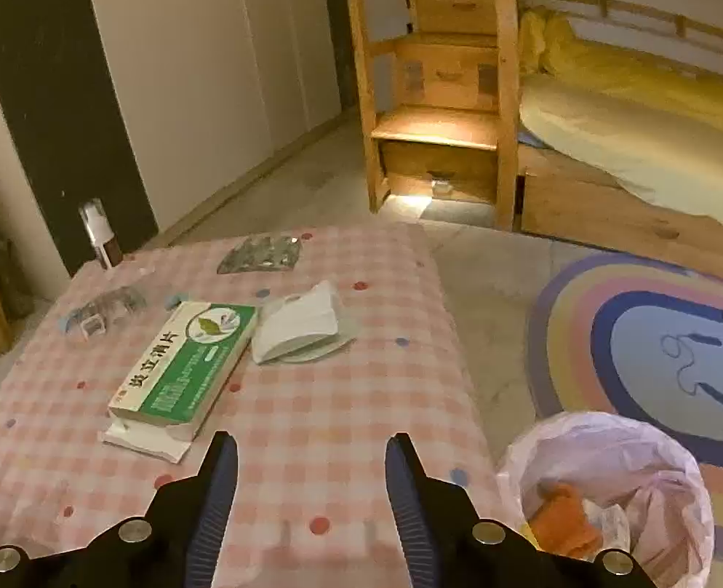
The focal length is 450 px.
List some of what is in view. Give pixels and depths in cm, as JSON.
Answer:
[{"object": "blister pack", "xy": [261, 257], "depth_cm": 48.5}, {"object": "pink-lined trash bin", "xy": [617, 497], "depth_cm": 46.9}, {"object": "wooden bunk bed", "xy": [668, 148], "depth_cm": 101.2}, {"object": "counter", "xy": [305, 424], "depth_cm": 30.7}, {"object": "white folded packet", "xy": [305, 322], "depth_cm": 36.9}, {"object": "green-and-white box", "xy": [188, 370], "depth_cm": 32.3}]

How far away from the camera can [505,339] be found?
97.4 centimetres

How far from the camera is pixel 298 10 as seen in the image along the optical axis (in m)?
1.88

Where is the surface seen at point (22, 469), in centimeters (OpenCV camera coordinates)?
(-27.6, 14.0, 27.0)

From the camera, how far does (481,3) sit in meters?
1.55

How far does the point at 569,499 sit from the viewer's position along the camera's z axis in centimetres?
47.9

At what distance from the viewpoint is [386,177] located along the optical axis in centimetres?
157.7

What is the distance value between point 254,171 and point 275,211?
13.93 inches

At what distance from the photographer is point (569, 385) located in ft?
2.79

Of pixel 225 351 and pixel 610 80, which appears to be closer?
pixel 225 351

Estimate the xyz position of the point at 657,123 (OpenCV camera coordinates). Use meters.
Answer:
(1.029, -0.603, 1.216)

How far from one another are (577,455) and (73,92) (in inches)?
54.78

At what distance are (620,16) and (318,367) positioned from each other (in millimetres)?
2598

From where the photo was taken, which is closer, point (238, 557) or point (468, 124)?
point (238, 557)

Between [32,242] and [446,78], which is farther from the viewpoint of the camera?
[446,78]

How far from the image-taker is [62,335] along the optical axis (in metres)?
0.41

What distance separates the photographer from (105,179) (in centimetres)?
115.2

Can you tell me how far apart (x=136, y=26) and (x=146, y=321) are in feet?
3.96
